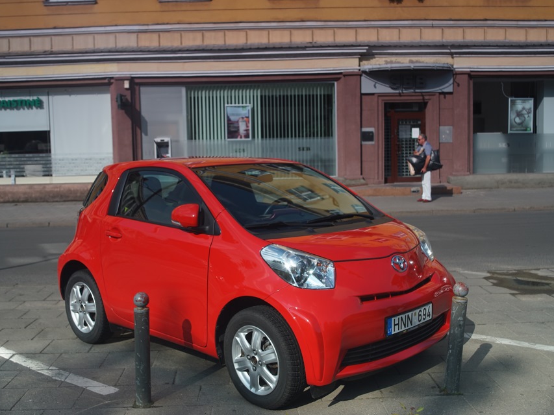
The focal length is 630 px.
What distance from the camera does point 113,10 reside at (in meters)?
19.1

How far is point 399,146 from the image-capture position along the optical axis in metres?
20.0

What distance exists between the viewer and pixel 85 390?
4475 millimetres

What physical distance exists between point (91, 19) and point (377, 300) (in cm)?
1759

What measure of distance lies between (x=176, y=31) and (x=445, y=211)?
968 centimetres

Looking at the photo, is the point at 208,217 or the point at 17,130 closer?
the point at 208,217

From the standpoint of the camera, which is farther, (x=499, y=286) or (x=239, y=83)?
(x=239, y=83)

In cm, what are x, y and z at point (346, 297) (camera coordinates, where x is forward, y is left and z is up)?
(392, -43, -56)

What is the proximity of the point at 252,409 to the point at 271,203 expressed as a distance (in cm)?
156

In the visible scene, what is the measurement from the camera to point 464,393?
429 centimetres

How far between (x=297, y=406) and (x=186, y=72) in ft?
53.2

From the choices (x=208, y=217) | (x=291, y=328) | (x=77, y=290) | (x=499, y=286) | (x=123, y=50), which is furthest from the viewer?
(x=123, y=50)

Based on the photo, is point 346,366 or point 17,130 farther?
point 17,130

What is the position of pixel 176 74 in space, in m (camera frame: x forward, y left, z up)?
(19.16, 3.05, 4.05)

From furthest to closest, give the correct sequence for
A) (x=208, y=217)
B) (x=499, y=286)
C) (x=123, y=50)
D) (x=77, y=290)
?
(x=123, y=50) > (x=499, y=286) > (x=77, y=290) > (x=208, y=217)

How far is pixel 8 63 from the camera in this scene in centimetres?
1911

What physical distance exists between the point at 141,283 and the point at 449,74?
53.9 ft

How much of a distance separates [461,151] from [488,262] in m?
11.4

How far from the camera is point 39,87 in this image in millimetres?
19456

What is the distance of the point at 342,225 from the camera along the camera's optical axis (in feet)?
15.7

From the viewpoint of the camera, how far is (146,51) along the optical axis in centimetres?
1898

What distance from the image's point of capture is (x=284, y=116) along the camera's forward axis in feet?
65.0

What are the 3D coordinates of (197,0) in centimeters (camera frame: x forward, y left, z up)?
(1894, 238, 622)
